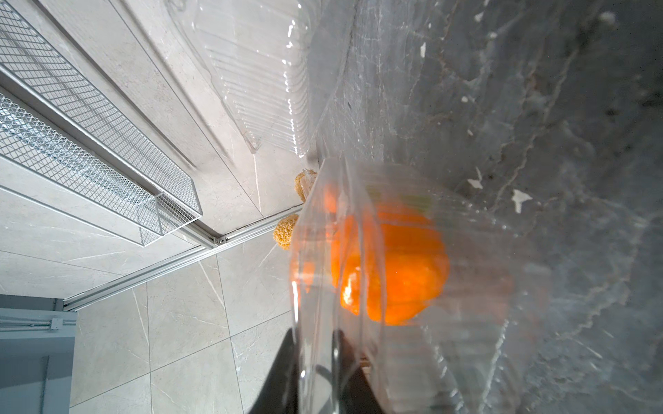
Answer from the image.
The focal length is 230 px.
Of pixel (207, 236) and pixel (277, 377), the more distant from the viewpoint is pixel (207, 236).
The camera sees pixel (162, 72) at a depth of 34 centimeters.
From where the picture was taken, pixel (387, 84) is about 18 centimeters away.
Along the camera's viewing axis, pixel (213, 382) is 67 centimeters out.
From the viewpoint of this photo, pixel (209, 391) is 66 centimeters away.
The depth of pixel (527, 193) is 10 centimeters.
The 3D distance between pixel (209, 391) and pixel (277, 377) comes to 80 centimeters.
